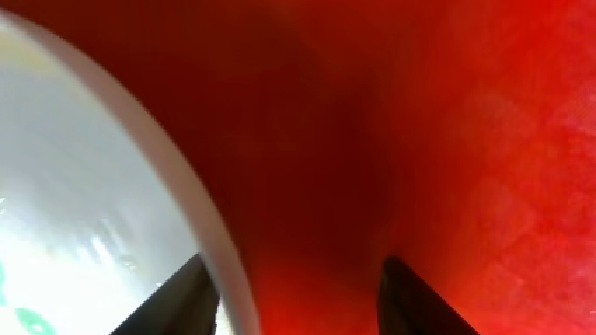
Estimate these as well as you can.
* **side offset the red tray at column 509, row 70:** 38 millimetres right
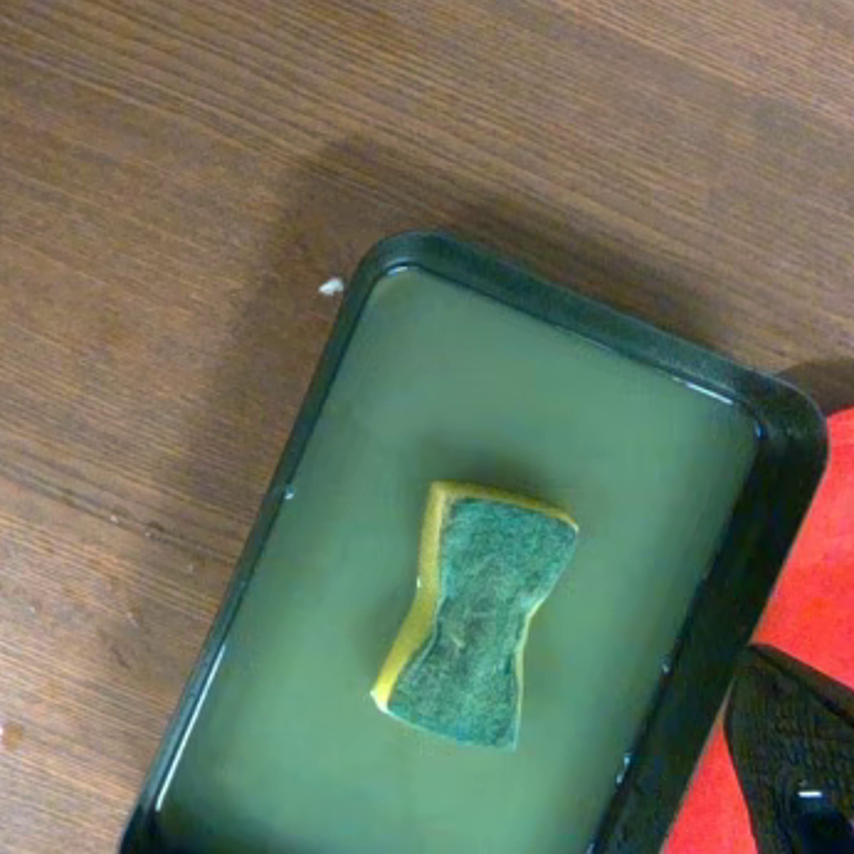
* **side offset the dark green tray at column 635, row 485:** 120 millimetres right
